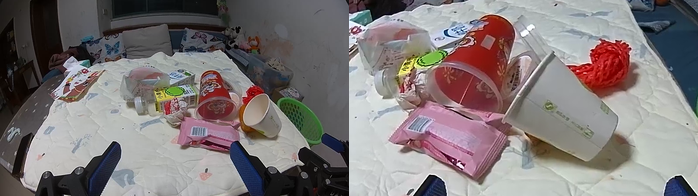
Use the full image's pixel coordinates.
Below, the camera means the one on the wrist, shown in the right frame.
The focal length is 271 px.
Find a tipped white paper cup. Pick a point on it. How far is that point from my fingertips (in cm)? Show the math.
Where the fingertips would meet: pixel (557, 176), depth: about 12.9 cm
Tipped white paper cup: pixel (568, 117), depth: about 21.6 cm
Ahead = object depth - fingertip depth = 21.6 - 12.9 = 8.7 cm
Right of the fingertips: about 0.9 cm
Down from the fingertips: about -2.4 cm
Distance = sqrt(ahead^2 + right^2 + down^2) = sqrt(8.7^2 + 0.9^2 + (-2.4)^2) = 9.1 cm
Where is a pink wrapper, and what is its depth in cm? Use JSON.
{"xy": [451, 135], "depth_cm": 24.9}
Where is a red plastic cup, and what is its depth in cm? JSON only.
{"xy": [476, 71], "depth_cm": 24.9}
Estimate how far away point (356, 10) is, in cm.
142.8
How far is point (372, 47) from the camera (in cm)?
34.0
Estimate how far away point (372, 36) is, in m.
0.332
